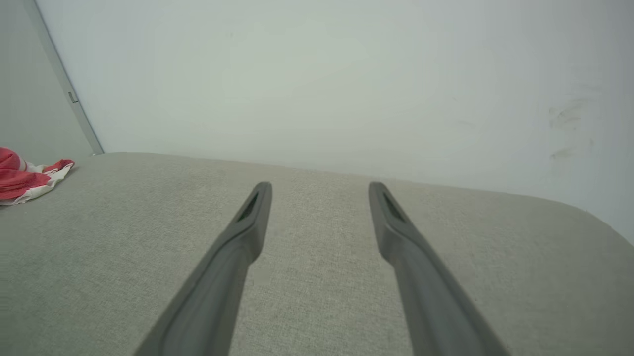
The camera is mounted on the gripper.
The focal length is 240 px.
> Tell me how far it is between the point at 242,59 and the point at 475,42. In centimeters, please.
51 cm
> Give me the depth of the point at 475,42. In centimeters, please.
46 cm
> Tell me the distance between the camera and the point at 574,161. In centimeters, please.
51 cm
